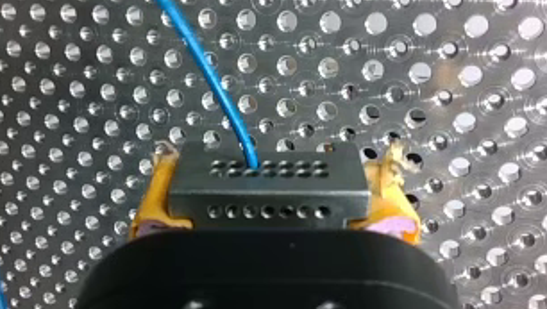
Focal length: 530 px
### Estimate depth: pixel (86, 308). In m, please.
I'd estimate 0.076m.

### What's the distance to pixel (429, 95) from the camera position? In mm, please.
Roughly 230mm.

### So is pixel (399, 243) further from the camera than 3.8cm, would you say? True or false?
true

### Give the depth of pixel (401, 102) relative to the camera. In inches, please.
Estimated at 9.2in.

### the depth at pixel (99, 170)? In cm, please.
Pixel (99, 170) sits about 29.8cm away.

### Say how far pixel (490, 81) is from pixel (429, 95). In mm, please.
Somewhere around 24mm.

